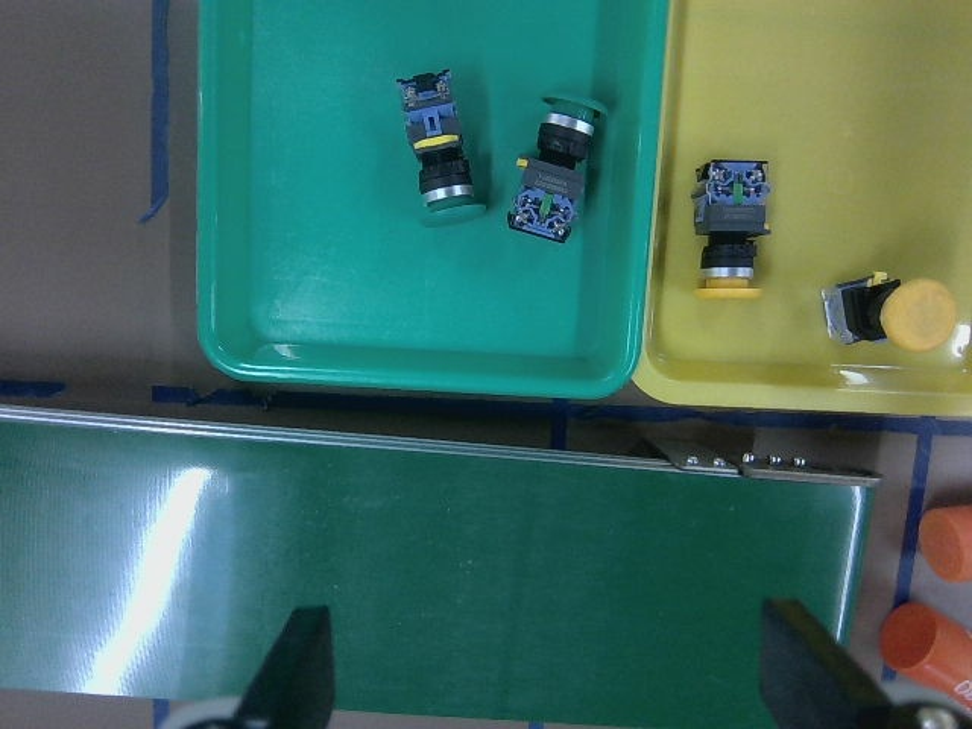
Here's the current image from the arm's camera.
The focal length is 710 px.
To line the gripper up with the orange cylinder at (x=946, y=527), it needs to move 27.4 cm right.
The horizontal and vertical correction to target the green tray at (x=328, y=287) is 10.8 cm left and 7.4 cm up.
Projected onto the approach axis, the distance from the fingertips to the green tray at (x=328, y=287) comes to 26.8 cm.
